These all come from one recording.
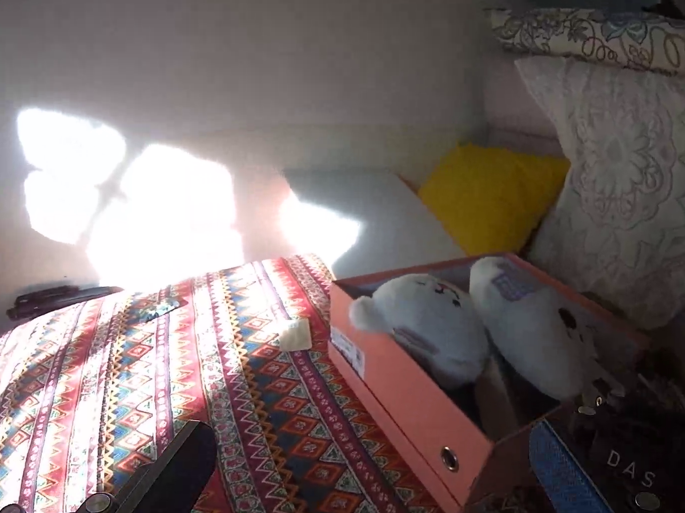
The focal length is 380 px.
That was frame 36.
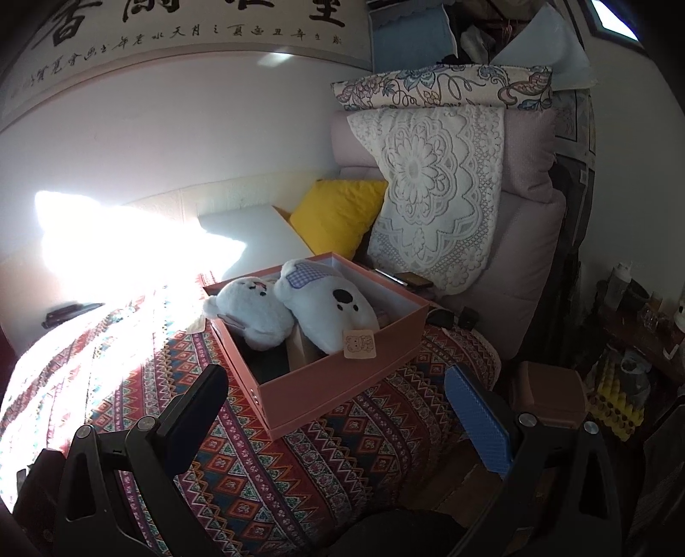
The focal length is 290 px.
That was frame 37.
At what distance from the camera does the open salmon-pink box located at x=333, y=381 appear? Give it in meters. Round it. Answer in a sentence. As far as I can tell, the open salmon-pink box located at x=333, y=381 is 0.44 meters from the camera.
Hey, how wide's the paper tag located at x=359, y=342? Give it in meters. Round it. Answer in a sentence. From the image, the width of the paper tag located at x=359, y=342 is estimated at 0.05 meters.
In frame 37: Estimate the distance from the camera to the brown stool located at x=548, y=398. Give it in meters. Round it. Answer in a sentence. Seen from the camera, the brown stool located at x=548, y=398 lies at a depth of 0.66 meters.
